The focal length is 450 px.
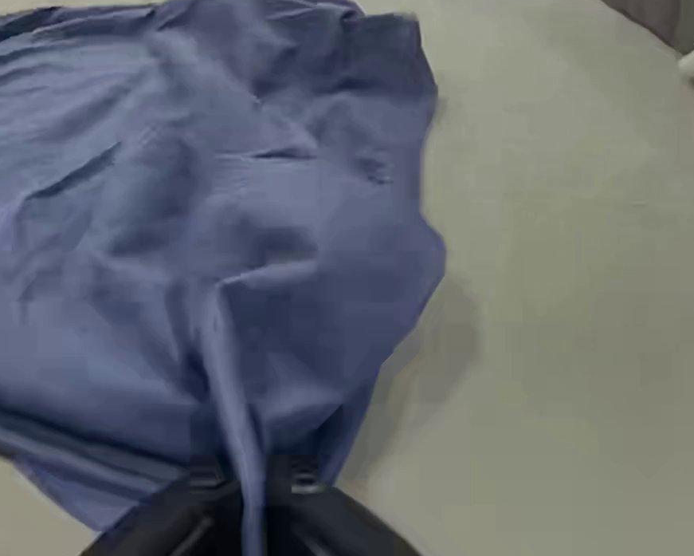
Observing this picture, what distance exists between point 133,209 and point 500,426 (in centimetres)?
15.1

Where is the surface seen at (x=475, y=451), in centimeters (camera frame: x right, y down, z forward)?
(4.1, 5.3, 13.2)

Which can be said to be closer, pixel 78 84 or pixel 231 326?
pixel 231 326

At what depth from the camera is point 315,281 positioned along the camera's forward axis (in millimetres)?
131

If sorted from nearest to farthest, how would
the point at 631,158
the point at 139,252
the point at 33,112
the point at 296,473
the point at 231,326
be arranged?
the point at 296,473
the point at 231,326
the point at 139,252
the point at 33,112
the point at 631,158

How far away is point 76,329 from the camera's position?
122 millimetres

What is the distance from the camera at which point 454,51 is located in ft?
1.190

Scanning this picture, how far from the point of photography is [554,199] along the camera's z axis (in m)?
0.228

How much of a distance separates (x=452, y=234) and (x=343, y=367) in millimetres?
96

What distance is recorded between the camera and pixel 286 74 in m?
0.271

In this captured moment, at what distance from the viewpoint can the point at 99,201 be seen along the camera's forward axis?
166 mm

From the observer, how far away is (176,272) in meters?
0.140

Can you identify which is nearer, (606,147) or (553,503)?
(553,503)

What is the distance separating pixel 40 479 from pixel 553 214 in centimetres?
24.1

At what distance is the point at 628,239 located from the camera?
0.699ft

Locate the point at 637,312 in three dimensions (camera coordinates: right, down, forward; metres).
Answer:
(0.131, 0.017, 0.179)

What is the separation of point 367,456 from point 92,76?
30.7 centimetres

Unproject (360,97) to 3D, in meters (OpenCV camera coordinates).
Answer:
(0.011, -0.112, 0.271)

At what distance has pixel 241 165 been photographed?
192mm

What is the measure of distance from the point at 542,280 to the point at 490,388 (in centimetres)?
6.2

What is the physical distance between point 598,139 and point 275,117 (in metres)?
0.226

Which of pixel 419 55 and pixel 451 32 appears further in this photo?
pixel 451 32

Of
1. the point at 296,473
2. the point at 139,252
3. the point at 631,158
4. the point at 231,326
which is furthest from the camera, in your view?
the point at 631,158
